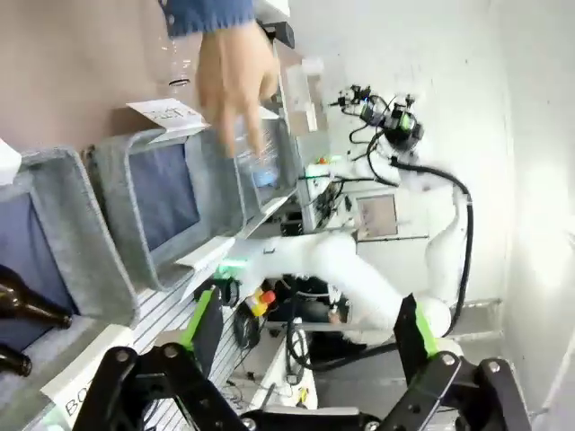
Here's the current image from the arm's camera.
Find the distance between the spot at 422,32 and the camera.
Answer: Close to 283.6 centimeters.
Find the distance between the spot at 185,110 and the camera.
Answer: Close to 52.8 centimeters.
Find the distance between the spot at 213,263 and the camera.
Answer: Close to 57.2 centimeters.
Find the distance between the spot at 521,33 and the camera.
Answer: Close to 229.5 centimeters.
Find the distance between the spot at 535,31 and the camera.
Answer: Close to 208.0 centimeters.
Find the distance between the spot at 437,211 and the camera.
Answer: Close to 316.8 centimeters.
